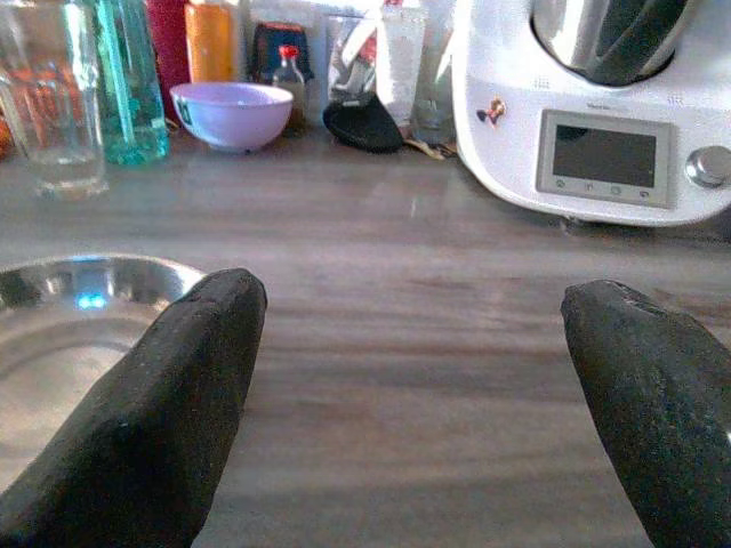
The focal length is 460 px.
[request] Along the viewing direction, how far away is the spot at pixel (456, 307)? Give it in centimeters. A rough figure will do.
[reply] approximately 30 centimeters
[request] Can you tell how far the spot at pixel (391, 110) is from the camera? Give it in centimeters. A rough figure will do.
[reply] approximately 62 centimeters
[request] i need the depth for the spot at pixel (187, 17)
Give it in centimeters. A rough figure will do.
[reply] approximately 56 centimeters
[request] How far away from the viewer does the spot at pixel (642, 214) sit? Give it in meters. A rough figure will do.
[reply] approximately 0.40 meters
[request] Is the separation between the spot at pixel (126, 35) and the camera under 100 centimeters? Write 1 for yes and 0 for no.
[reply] 1
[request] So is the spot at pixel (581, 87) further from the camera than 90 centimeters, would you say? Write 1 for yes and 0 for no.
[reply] 0
